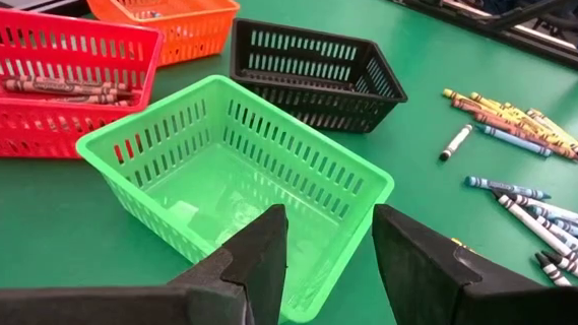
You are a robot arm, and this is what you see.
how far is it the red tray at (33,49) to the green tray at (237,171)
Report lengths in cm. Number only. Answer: 19.1
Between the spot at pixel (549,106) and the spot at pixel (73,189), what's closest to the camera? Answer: spot at pixel (73,189)
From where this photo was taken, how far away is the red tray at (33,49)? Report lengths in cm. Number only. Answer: 26.7
